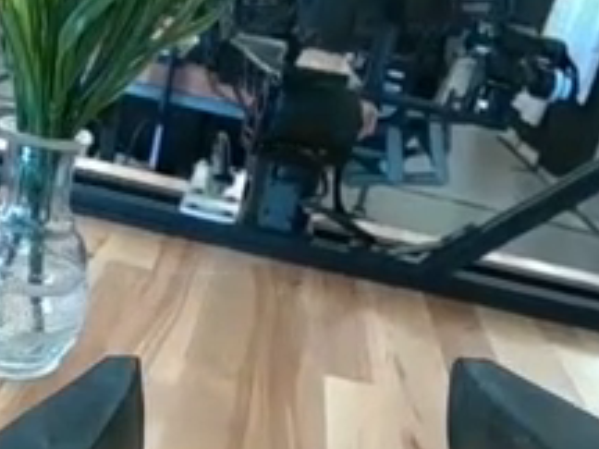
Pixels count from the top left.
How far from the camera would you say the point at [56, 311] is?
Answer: Roughly 45.9cm
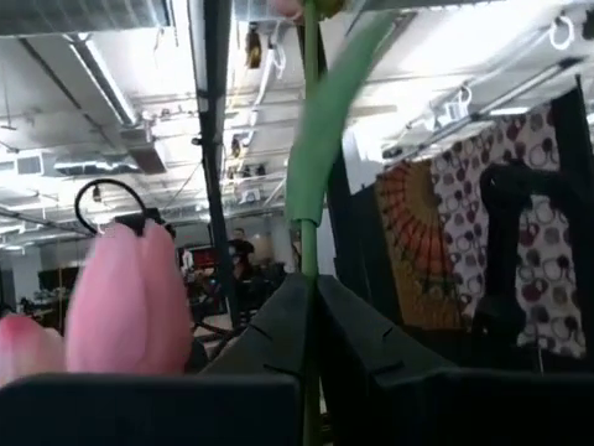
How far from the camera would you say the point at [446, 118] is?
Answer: Roughly 501.1cm
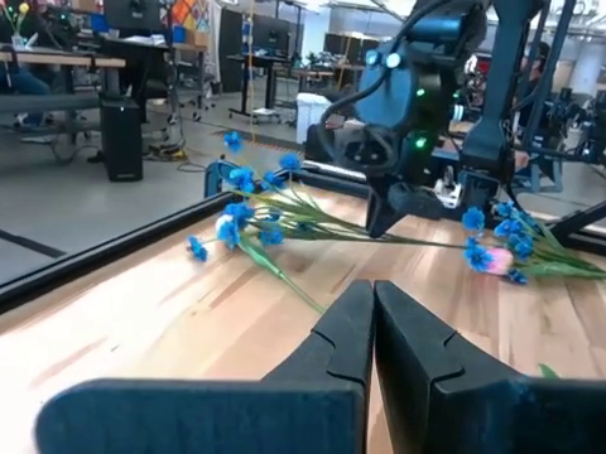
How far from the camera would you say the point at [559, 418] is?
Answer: Roughly 3.3cm
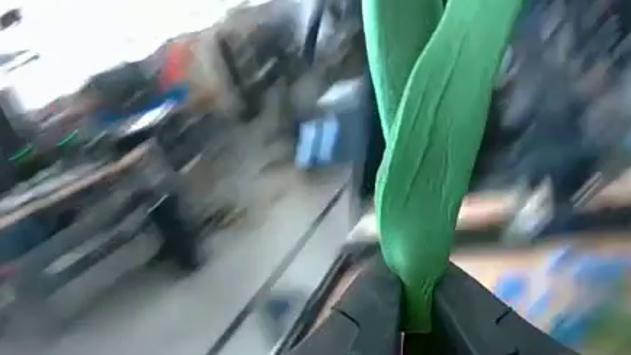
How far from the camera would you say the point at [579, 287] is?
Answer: Roughly 55.0cm
